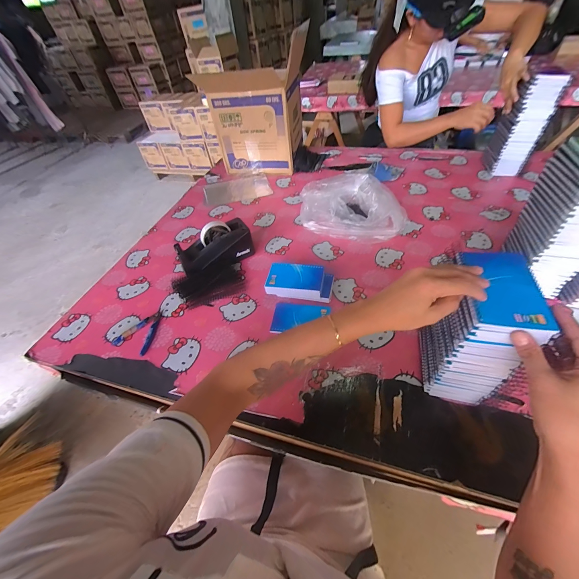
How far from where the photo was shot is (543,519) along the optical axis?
0.903 feet

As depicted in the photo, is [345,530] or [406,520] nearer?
[345,530]

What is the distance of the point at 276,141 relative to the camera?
105.7cm

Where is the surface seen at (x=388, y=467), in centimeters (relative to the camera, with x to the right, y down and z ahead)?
(15.8, 28.5, 42.6)

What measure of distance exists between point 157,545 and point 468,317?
39.8 centimetres

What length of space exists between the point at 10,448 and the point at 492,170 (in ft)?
7.008

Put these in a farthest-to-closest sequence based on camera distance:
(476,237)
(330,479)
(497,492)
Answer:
(476,237) → (330,479) → (497,492)

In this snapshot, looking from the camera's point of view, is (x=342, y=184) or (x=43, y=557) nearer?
(x=43, y=557)

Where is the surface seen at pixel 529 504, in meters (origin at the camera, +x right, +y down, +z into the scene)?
(0.261, 0.235, 0.290)

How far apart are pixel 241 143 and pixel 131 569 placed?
3.941 feet

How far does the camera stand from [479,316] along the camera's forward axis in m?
0.327

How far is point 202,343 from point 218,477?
0.971 feet

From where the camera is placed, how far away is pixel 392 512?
1.073 metres

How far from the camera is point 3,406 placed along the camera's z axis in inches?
61.70

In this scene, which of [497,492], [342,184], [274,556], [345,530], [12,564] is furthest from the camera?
[342,184]

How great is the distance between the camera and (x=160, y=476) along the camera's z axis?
0.241 m

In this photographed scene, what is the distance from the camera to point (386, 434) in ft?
1.486

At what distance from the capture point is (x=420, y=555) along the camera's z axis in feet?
3.209

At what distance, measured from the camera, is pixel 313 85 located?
2.212 m

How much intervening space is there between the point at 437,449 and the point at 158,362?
556mm

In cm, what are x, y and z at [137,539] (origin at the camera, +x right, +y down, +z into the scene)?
(-11.9, 19.5, 20.8)

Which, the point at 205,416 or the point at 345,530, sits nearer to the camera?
the point at 205,416

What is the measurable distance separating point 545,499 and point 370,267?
1.739 feet
